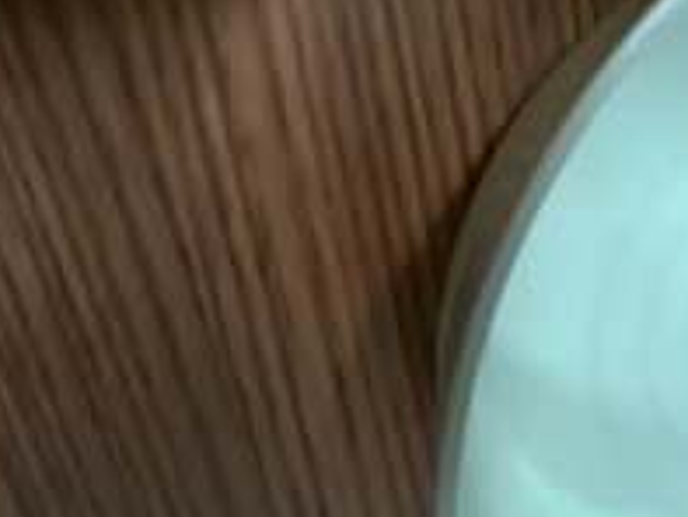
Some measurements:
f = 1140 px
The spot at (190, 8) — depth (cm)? 12.5 cm
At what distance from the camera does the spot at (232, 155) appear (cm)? 12.9 cm
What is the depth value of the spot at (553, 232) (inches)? 5.3 in
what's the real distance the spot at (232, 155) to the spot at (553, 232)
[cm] 3.8 cm
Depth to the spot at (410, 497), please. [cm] 14.2 cm
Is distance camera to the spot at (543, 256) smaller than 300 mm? Yes
